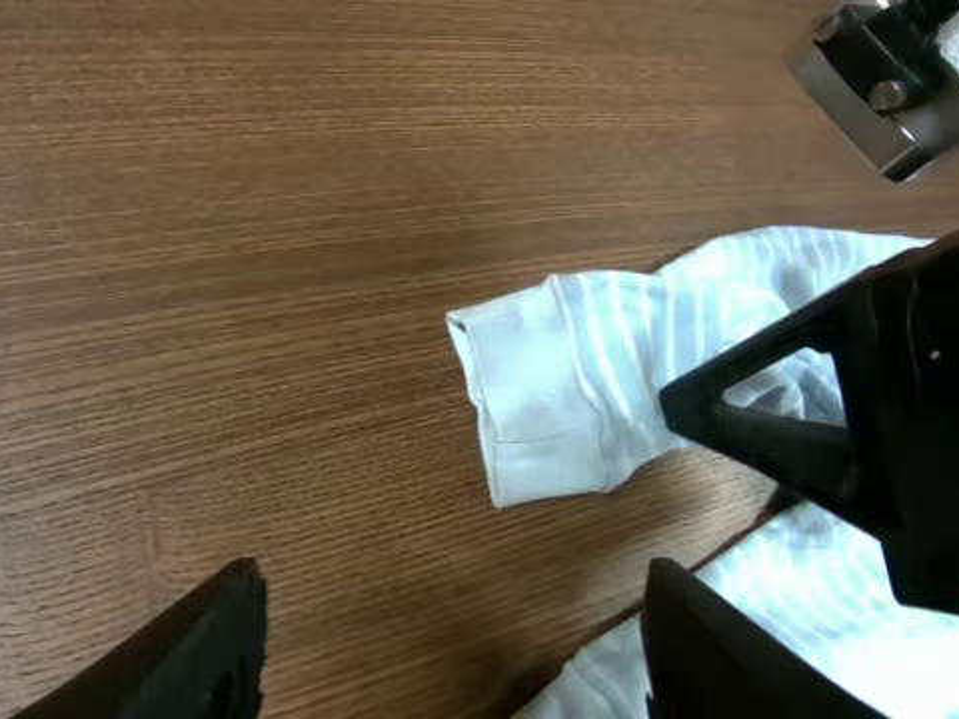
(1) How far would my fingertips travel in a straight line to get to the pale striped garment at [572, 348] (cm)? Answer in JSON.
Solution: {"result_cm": 13.0}
